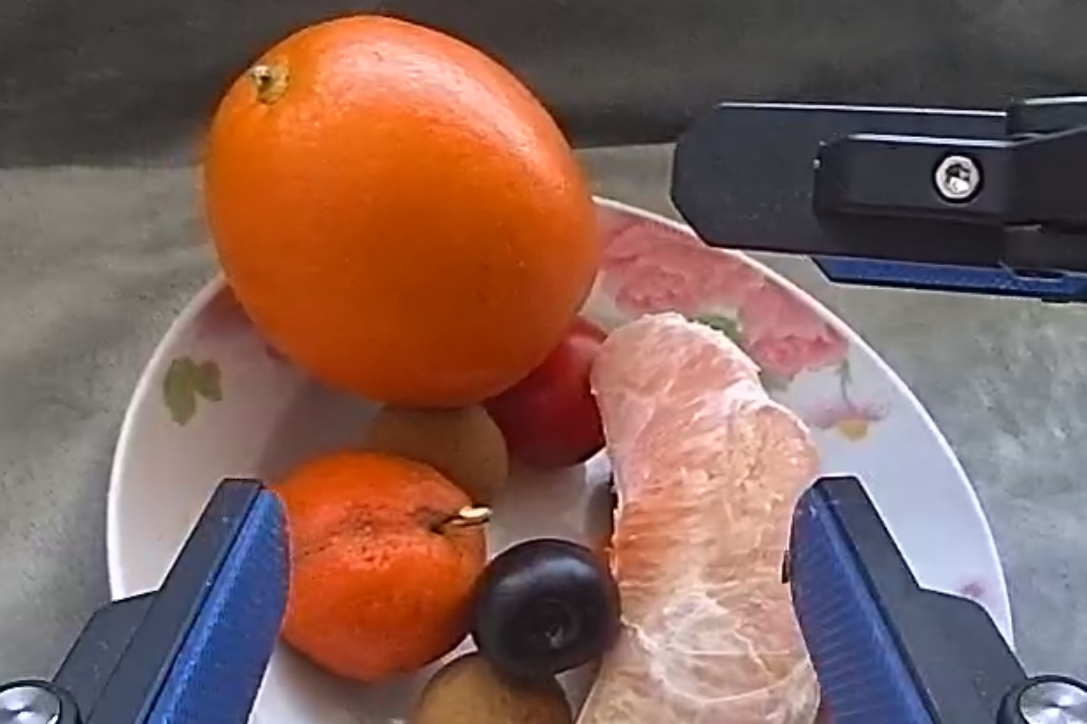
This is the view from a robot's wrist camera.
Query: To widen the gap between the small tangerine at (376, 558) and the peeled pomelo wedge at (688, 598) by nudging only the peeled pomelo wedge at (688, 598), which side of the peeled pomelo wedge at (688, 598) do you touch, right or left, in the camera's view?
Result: left
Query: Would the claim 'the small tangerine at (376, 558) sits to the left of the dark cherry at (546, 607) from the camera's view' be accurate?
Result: yes
